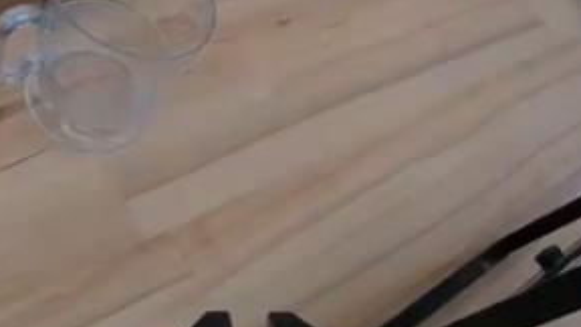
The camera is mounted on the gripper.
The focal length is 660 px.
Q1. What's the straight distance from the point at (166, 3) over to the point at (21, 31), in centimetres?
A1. 7.7cm

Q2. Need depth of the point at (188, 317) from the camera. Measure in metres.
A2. 0.305m

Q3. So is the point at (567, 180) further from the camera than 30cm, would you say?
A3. yes

